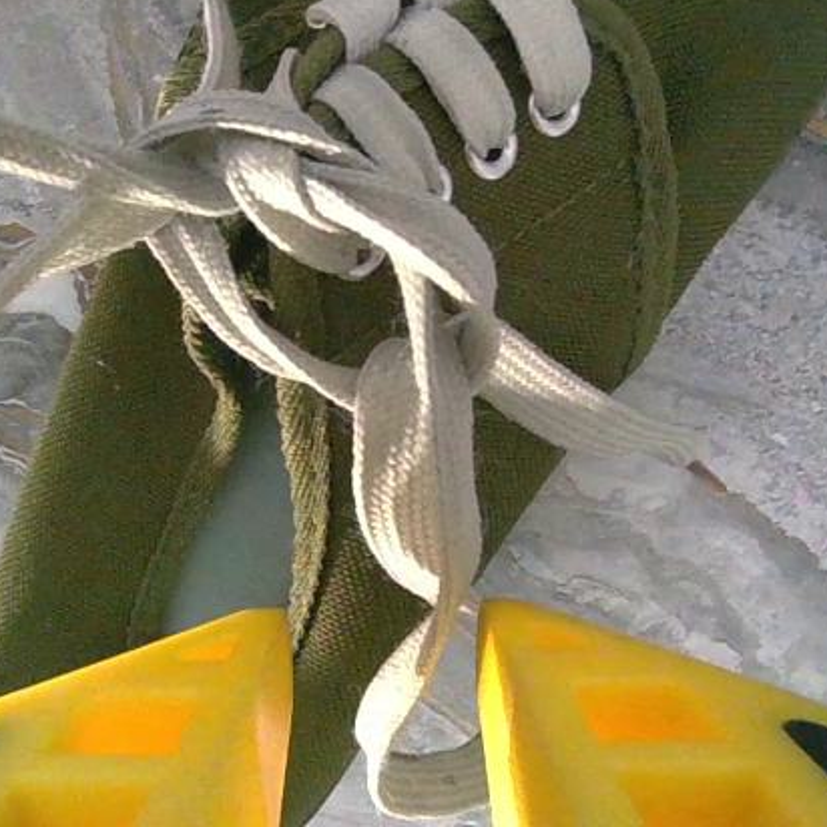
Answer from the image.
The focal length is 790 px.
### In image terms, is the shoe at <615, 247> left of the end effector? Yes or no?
no

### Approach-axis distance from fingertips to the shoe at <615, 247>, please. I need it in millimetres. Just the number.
39

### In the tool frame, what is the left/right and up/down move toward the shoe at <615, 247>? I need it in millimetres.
34 to the right and 36 up

